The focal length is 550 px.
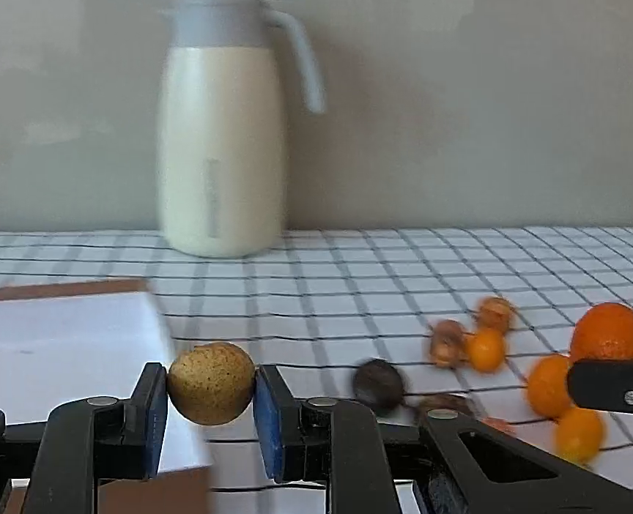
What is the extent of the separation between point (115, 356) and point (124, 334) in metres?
0.029

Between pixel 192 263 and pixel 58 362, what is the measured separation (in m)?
0.220

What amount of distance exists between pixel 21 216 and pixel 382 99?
1.560 feet

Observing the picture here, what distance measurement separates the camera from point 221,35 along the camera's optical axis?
0.496 meters

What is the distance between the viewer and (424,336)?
16.79 inches

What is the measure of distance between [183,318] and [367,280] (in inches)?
7.28

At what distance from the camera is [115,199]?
0.632 m

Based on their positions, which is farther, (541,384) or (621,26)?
(621,26)

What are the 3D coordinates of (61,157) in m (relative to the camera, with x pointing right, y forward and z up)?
(-0.306, 0.606, 0.123)

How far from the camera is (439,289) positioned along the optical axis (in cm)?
51.7

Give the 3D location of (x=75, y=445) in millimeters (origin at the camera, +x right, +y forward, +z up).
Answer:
(-38, 80, -32)

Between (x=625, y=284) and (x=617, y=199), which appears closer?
(x=625, y=284)

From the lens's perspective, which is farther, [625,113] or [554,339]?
[625,113]

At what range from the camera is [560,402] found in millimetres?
306

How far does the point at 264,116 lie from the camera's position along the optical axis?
538mm

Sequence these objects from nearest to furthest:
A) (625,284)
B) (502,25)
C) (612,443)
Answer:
(612,443) < (625,284) < (502,25)

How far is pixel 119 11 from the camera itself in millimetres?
564

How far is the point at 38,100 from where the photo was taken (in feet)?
1.902

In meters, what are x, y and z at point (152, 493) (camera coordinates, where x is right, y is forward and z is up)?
(-0.062, 0.198, -0.096)

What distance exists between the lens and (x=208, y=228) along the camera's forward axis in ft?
1.777

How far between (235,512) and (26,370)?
18.4 cm

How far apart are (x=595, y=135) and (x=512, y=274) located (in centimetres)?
30.8

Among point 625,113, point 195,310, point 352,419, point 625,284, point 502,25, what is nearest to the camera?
point 352,419
